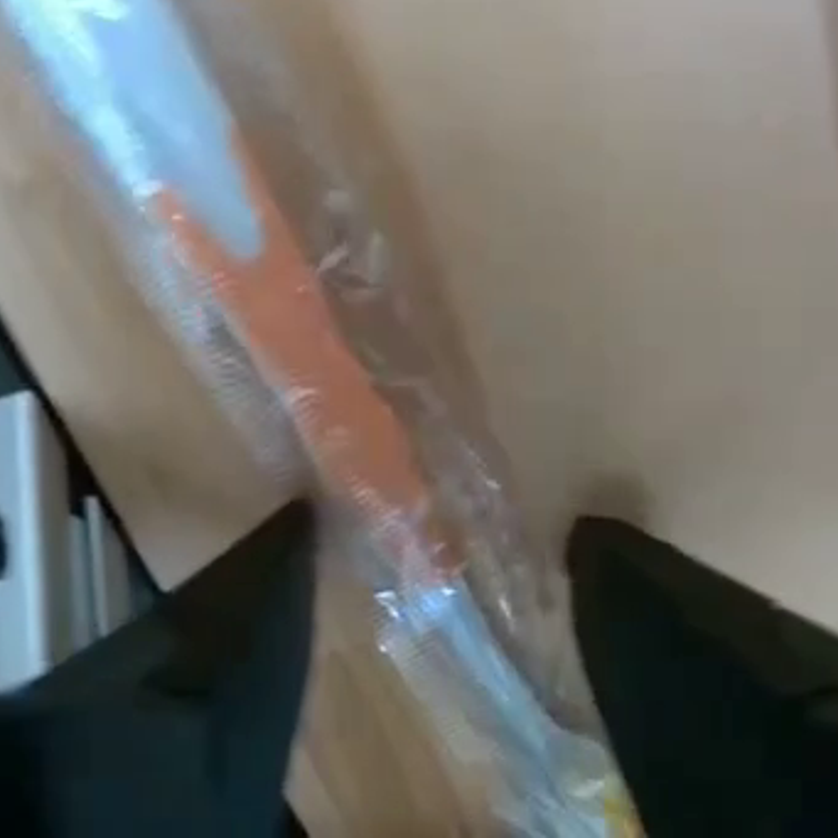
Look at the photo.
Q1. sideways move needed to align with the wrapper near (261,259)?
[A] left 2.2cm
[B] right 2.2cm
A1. [A] left 2.2cm

